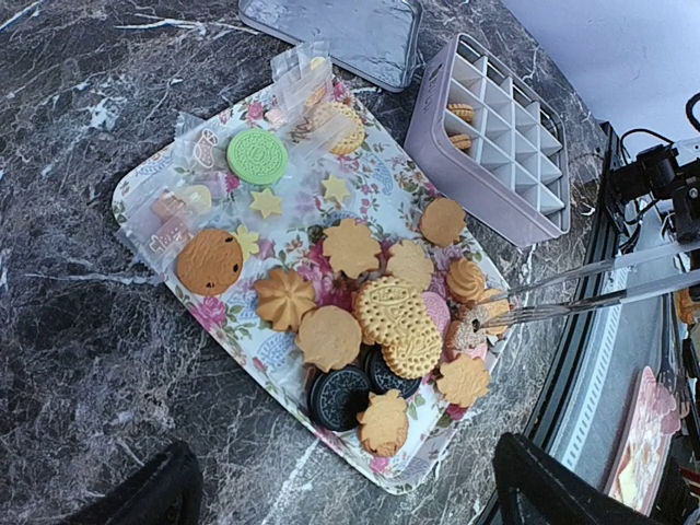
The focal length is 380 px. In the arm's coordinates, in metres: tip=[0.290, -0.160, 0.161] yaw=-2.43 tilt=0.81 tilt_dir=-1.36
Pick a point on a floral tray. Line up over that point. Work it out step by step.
Floral tray: pixel (137, 201)
Where the gripper would land: (243, 408)
Error right in the picture ≈ -0.077 m
Error up in the picture ≈ 0.123 m
Picture right, in the arm's axes = (cos(yaw), sin(yaw)) = (cos(-2.43), sin(-2.43)) = (-0.757, -0.653)
Picture up, in the arm's axes = (-sin(yaw), cos(yaw)) = (0.653, -0.757)
Move = error right × picture right + error up × picture up = -0.077 × (-0.757, -0.653) + 0.123 × (0.653, -0.757) = (0.139, -0.043) m
Goal = tip + move = (0.290, -0.160) + (0.139, -0.043) = (0.429, -0.203) m
Length of the move = √(0.139² + (-0.043)²) = 0.145 m
Already lined up (within 0.02 m)? 0.145 ≥ 0.02, so no
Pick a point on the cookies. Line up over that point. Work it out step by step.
Cookies: pixel (385, 311)
Where the gripper would land: (243, 408)
Error right in the picture ≈ 0.085 m
Error up in the picture ≈ 0.064 m
Picture right, in the arm's axes = (cos(yaw), sin(yaw)) = (cos(-2.43), sin(-2.43)) = (-0.757, -0.653)
Picture up, in the arm's axes = (-sin(yaw), cos(yaw)) = (0.653, -0.757)
Move = error right × picture right + error up × picture up = 0.085 × (-0.757, -0.653) + 0.064 × (0.653, -0.757) = (-0.023, -0.104) m
Goal = tip + move = (0.290, -0.160) + (-0.023, -0.104) = (0.267, -0.264) m
Length of the move = √((-0.023)² + (-0.104)²) = 0.107 m
Already lined up (within 0.02 m)? 0.107 ≥ 0.02, so no
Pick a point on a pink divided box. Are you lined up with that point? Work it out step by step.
Pink divided box: pixel (492, 143)
Where the gripper would land: (243, 408)
Error right in the picture ≈ 0.200 m
Error up in the picture ≈ 0.216 m
Picture right, in the arm's axes = (cos(yaw), sin(yaw)) = (cos(-2.43), sin(-2.43)) = (-0.757, -0.653)
Picture up, in the arm's axes = (-sin(yaw), cos(yaw)) = (0.653, -0.757)
Move = error right × picture right + error up × picture up = 0.200 × (-0.757, -0.653) + 0.216 × (0.653, -0.757) = (-0.010, -0.294) m
Goal = tip + move = (0.290, -0.160) + (-0.010, -0.294) = (0.280, -0.454) m
Length of the move = √((-0.010)² + (-0.294)²) = 0.294 m
Lined up (within 0.02 m)? 0.294 ≥ 0.02, so no
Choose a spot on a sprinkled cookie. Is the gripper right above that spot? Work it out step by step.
Sprinkled cookie: pixel (473, 329)
Where the gripper would land: (243, 408)
Error right in the picture ≈ 0.180 m
Error up in the picture ≈ 0.053 m
Picture right, in the arm's axes = (cos(yaw), sin(yaw)) = (cos(-2.43), sin(-2.43)) = (-0.757, -0.653)
Picture up, in the arm's axes = (-sin(yaw), cos(yaw)) = (0.653, -0.757)
Move = error right × picture right + error up × picture up = 0.180 × (-0.757, -0.653) + 0.053 × (0.653, -0.757) = (-0.102, -0.158) m
Goal = tip + move = (0.290, -0.160) + (-0.102, -0.158) = (0.188, -0.318) m
Length of the move = √((-0.102)² + (-0.158)²) = 0.188 m
Lined up (within 0.02 m)? 0.188 ≥ 0.02, so no
